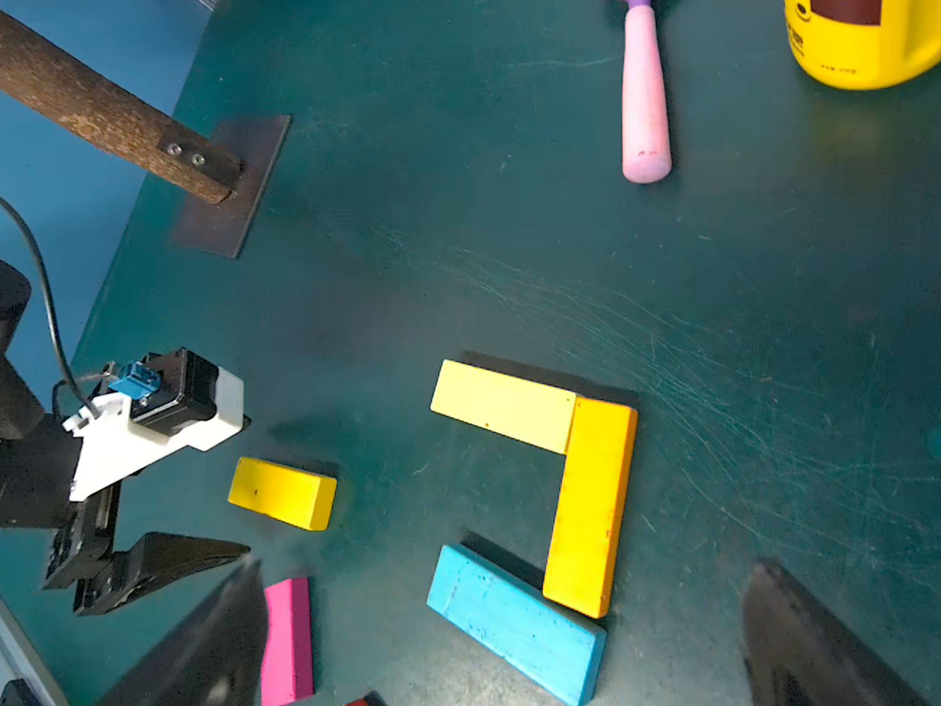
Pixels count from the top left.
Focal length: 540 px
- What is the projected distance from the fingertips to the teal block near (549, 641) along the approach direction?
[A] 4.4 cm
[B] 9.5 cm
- [B]
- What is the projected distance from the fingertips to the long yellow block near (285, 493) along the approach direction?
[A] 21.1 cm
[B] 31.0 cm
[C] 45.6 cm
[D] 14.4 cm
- [A]
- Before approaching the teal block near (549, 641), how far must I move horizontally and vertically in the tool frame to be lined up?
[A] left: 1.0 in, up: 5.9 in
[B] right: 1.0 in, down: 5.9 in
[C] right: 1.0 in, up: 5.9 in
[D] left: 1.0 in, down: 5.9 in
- [B]
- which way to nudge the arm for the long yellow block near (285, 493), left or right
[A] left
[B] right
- [A]
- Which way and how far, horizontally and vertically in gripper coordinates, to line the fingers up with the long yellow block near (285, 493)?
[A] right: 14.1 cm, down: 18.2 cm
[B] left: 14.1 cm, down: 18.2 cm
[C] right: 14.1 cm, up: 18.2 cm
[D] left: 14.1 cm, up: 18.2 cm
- [B]
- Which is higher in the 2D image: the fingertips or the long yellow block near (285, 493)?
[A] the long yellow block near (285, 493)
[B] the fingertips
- [A]
